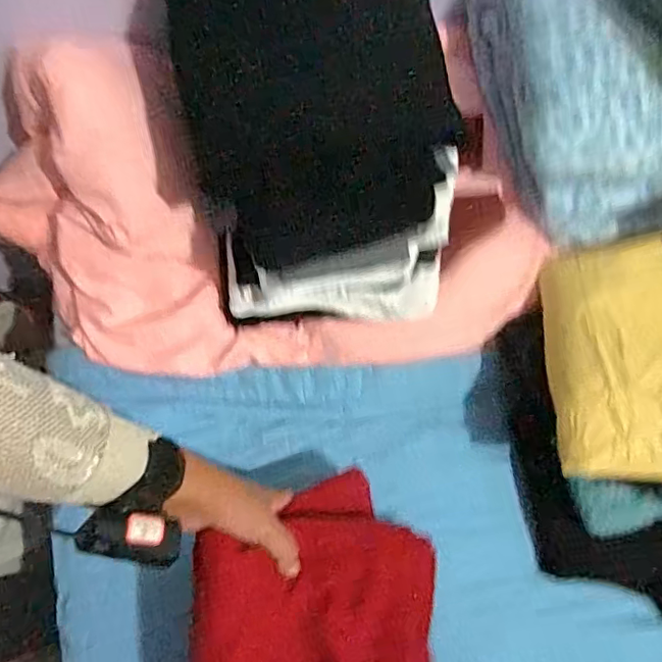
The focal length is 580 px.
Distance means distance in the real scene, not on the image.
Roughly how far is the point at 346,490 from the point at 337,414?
0.138 meters

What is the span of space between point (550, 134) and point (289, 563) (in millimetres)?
488

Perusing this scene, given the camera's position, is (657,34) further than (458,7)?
No

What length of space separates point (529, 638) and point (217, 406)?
1.429 ft

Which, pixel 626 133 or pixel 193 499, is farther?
pixel 626 133

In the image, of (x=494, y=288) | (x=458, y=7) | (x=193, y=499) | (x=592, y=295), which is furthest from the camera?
(x=458, y=7)

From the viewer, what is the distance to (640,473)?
53.1 cm

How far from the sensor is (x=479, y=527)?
0.643 meters

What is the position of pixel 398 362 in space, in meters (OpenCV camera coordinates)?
(0.081, 0.039, 0.684)

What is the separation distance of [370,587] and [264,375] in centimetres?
27.1

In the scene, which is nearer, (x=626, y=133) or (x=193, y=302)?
(x=626, y=133)

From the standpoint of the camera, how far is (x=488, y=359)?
2.244ft

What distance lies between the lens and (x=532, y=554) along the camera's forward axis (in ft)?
2.068

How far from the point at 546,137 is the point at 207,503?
48.0cm

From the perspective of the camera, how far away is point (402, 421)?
677mm

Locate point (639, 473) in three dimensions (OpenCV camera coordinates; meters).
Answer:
(0.290, 0.135, 0.531)

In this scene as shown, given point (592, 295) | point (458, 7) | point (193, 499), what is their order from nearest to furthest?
point (193, 499), point (592, 295), point (458, 7)

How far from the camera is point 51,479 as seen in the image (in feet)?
1.261

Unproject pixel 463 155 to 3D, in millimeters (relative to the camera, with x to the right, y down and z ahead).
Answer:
(157, -205, 690)

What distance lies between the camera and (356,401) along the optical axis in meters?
0.681

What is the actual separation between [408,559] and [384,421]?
182mm

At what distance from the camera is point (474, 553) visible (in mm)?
637

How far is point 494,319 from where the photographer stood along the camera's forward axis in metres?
0.651
